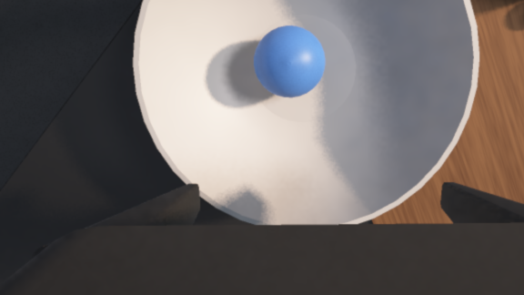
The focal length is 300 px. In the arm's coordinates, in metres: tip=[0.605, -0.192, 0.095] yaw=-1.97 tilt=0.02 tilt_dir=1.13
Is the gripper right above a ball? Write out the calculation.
Ball: at (289, 61)
Going straight down, the gripper lands at: (309, 137)
Gap right in the image ≈ -0.013 m
Gap up in the image ≈ 0.055 m
Image right, in the arm's axes = (cos(yaw), sin(yaw)) = (cos(-1.97), sin(-1.97)) = (-0.389, -0.921)
Image up, in the arm's axes = (-sin(yaw), cos(yaw)) = (0.921, -0.389)
Move = gap right × image right + gap up × image up = -0.013 × (-0.389, -0.921) + 0.055 × (0.921, -0.389) = (0.056, -0.009) m
Goal = tip + move = (0.605, -0.192) + (0.056, -0.009) = (0.661, -0.201) m
Length of the move = √(0.056² + (-0.009)²) = 0.057 m
Lined up (within 0.02 m)? 0.057 ≥ 0.02, so no
